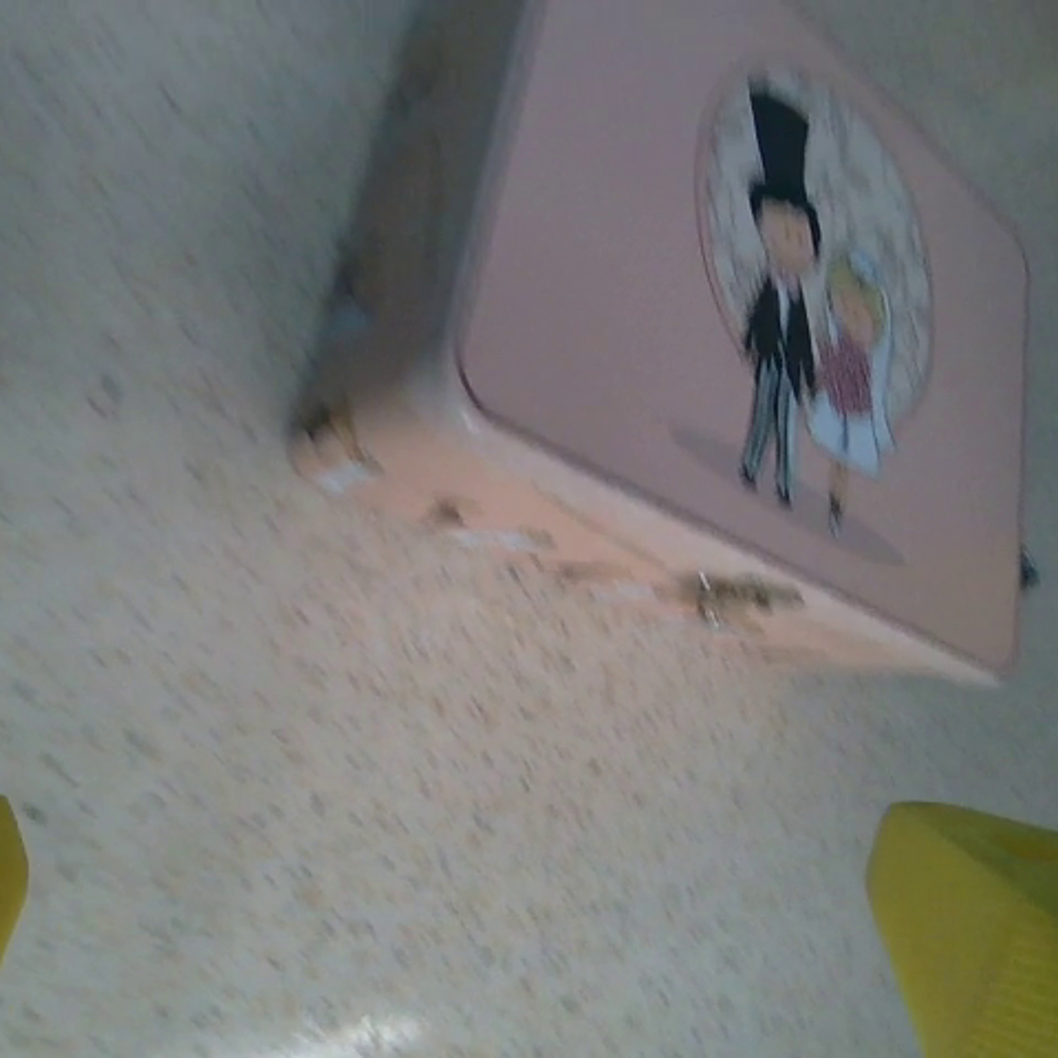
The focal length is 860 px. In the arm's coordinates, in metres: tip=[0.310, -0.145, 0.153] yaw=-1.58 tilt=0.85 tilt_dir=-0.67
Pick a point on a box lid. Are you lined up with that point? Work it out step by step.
Box lid: pixel (684, 133)
Where the gripper would land if lowered vertically: (110, 744)
Error right in the image ~ 0.112 m
Error up in the image ~ 0.157 m
Image right, in the arm's axes = (cos(yaw), sin(yaw)) = (cos(-1.58), sin(-1.58)) = (-0.009, -1.000)
Image up, in the arm's axes = (-sin(yaw), cos(yaw)) = (1.000, -0.009)
Move = error right * image right + error up * image up = 0.112 * (-0.009, -1.000) + 0.157 * (1.000, -0.009) = (0.156, -0.113) m
Goal = tip + move = (0.310, -0.145) + (0.156, -0.113) = (0.466, -0.258) m
Distance to move = sqrt(0.156**2 + (-0.113)**2) = 0.193 m
Lined up (within 0.02 m)? 0.193 >= 0.02, so no
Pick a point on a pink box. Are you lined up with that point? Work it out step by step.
Pink box: pixel (675, 342)
Where the gripper would land if lowered vertically: (110, 744)
Error right in the image ~ 0.106 m
Error up in the image ~ 0.098 m
Image right, in the arm's axes = (cos(yaw), sin(yaw)) = (cos(-1.58), sin(-1.58)) = (-0.009, -1.000)
Image up, in the arm's axes = (-sin(yaw), cos(yaw)) = (1.000, -0.009)
Move = error right * image right + error up * image up = 0.106 * (-0.009, -1.000) + 0.098 * (1.000, -0.009) = (0.097, -0.107) m
Goal = tip + move = (0.310, -0.145) + (0.097, -0.107) = (0.407, -0.252) m
Distance to move = sqrt(0.097**2 + (-0.107)**2) = 0.144 m
Lined up (within 0.02 m)? 0.144 >= 0.02, so no
